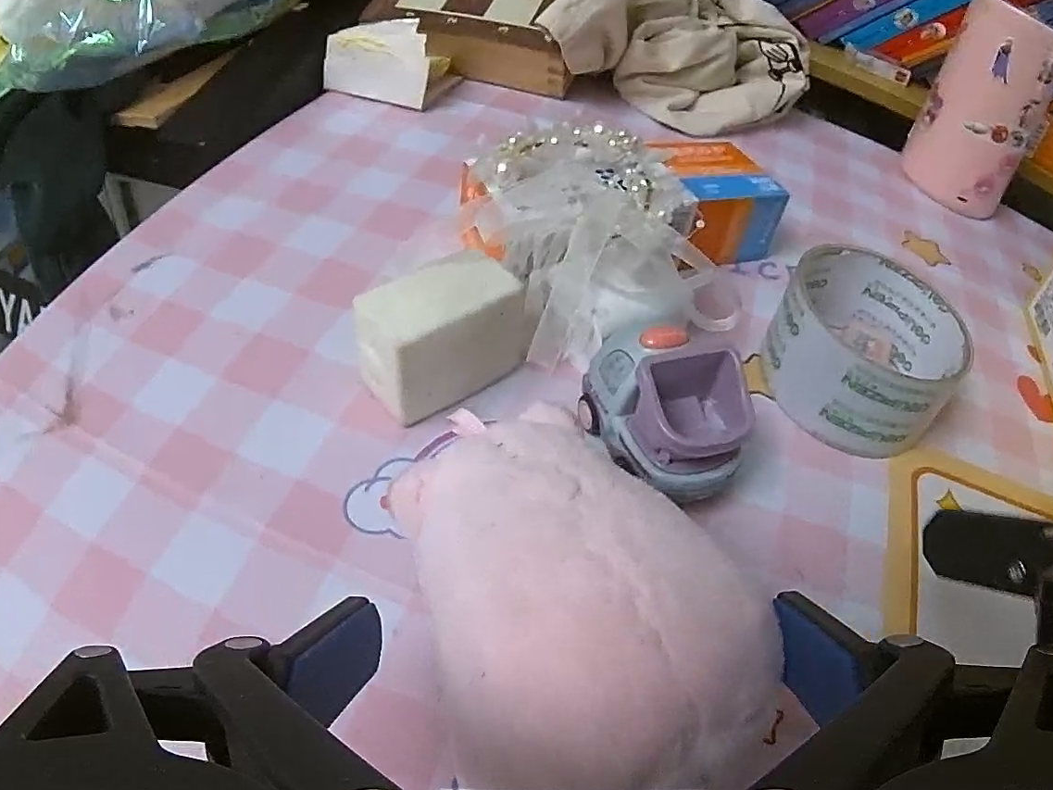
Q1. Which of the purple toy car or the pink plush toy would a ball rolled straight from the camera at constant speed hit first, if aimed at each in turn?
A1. the pink plush toy

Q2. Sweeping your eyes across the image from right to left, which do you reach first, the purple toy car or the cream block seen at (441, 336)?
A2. the purple toy car

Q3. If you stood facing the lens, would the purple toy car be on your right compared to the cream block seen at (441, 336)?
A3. no

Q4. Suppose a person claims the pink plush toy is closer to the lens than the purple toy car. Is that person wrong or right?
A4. right

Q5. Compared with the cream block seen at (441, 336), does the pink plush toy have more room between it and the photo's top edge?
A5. yes

